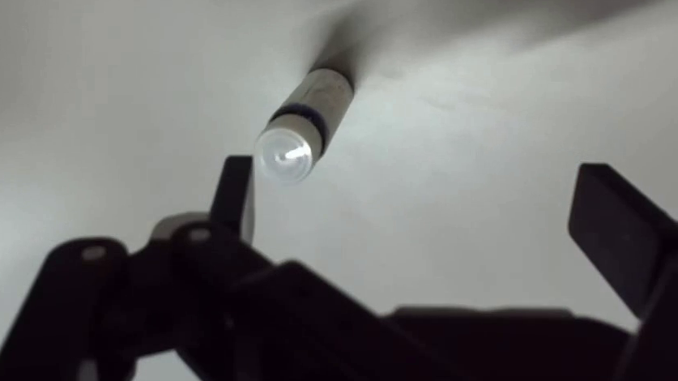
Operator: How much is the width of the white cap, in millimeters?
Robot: 21 millimeters
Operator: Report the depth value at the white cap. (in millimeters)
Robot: 202 millimeters
